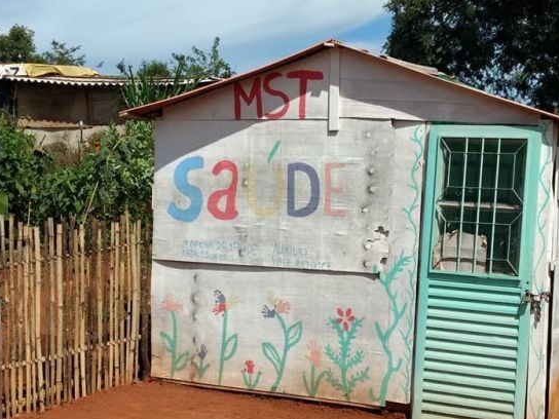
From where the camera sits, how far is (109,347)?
22.8 ft

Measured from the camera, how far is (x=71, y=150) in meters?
15.7

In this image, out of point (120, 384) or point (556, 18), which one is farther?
point (556, 18)

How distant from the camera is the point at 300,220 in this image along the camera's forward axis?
22.1 feet

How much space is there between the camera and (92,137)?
51.0ft

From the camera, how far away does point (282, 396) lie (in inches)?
272

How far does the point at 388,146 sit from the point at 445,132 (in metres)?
0.48

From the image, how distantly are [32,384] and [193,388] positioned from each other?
5.11ft

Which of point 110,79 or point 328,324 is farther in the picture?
point 110,79

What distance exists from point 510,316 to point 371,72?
2.27 m

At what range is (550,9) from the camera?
714 inches

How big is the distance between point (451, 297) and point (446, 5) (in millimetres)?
13943

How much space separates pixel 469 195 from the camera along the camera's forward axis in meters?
6.24

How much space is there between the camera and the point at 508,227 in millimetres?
6129

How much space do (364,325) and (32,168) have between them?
7348mm

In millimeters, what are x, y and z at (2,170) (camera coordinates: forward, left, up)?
(11464, 4051, 562)

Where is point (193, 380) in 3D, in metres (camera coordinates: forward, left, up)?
(7.17, 0.79, -1.58)

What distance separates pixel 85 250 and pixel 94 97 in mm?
10256

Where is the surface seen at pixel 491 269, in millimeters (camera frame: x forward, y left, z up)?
(6176, -1682, -477)

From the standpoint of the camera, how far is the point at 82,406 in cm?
653

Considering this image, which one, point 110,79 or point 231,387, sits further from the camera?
point 110,79
